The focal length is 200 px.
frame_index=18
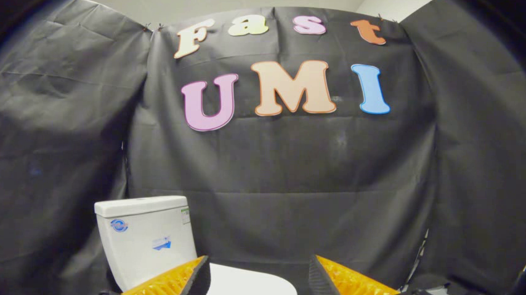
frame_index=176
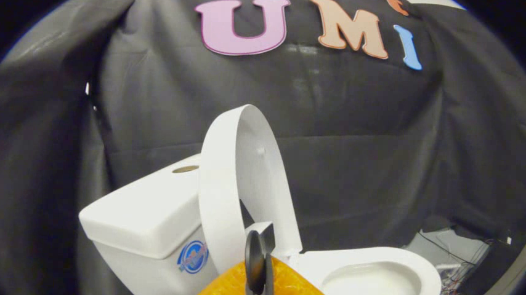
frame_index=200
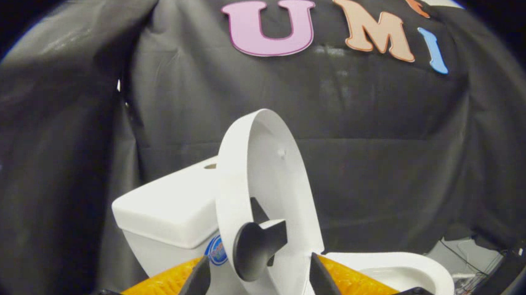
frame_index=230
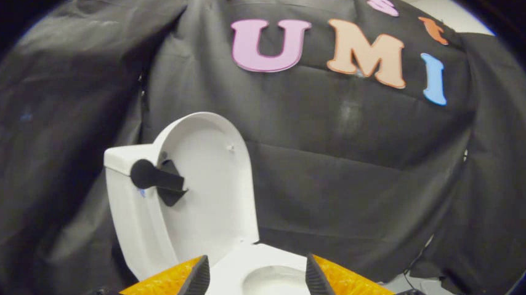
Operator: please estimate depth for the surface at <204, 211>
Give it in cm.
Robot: Roughly 43.2 centimetres
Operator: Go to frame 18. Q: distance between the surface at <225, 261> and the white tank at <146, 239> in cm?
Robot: Roughly 45.0 centimetres
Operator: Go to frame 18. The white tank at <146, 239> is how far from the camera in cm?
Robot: Roughly 47.4 centimetres
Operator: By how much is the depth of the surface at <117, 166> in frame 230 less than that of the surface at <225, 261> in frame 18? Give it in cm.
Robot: 47.0 centimetres
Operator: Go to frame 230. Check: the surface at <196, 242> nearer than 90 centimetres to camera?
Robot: Yes
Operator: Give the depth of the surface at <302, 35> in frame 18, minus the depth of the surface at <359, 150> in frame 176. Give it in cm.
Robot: 22.0 centimetres
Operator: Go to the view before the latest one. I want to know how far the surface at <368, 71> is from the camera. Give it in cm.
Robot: Roughly 58.9 centimetres
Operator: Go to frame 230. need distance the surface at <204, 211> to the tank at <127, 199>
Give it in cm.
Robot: Roughly 19.0 centimetres
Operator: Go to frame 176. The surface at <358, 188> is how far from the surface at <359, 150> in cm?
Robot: Roughly 17.1 centimetres
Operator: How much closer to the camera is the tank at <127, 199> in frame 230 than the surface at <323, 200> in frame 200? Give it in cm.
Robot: 35.3 centimetres
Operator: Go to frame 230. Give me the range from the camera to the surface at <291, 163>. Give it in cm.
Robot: Roughly 73.0 centimetres
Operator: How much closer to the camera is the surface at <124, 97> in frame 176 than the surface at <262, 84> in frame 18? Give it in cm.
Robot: 37.0 centimetres
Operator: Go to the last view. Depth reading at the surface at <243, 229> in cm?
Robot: Roughly 55.7 centimetres
